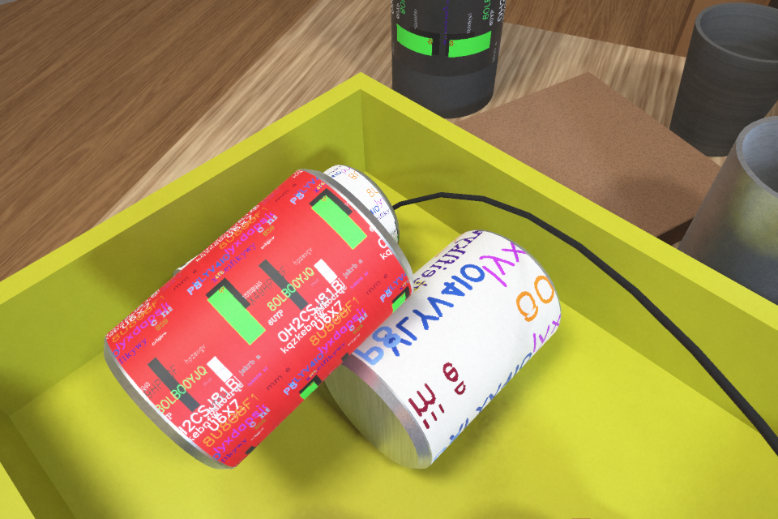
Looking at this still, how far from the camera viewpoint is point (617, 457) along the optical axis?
309 millimetres

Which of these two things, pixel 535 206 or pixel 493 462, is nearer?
pixel 493 462

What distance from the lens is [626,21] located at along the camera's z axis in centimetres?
227.2

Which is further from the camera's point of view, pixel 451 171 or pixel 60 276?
pixel 451 171

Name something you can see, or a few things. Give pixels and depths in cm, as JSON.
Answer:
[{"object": "cup", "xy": [726, 76], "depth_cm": 40.4}]

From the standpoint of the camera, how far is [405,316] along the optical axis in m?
0.279

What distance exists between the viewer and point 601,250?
0.323 meters

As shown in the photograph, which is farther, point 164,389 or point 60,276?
point 60,276

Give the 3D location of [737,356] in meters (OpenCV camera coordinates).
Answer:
(0.172, 0.048, 0.298)

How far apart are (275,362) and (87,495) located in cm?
15.7

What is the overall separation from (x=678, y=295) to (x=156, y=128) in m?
1.880

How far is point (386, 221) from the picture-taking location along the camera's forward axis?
1.148ft

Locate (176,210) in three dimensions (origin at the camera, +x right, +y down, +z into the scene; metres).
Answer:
(-0.119, -0.027, 0.337)

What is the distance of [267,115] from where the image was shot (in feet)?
1.645

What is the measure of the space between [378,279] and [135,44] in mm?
2340

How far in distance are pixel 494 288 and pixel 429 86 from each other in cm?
23.8

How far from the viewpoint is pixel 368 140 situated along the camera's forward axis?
42.5 cm

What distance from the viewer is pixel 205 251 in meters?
0.241
